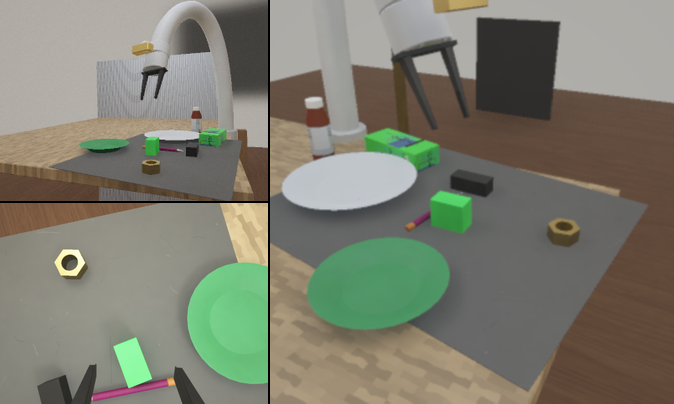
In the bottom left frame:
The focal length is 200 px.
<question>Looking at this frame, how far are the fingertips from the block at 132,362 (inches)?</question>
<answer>about 4.6 in</answer>
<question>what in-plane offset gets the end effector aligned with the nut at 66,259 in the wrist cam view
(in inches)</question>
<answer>left 3.7 in / up 2.1 in</answer>
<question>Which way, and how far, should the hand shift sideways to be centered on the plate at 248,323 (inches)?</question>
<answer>right 6.5 in</answer>
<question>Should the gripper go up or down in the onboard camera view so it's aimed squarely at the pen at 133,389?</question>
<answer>down</answer>
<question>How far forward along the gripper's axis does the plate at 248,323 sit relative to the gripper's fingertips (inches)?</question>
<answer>about 5.8 in</answer>
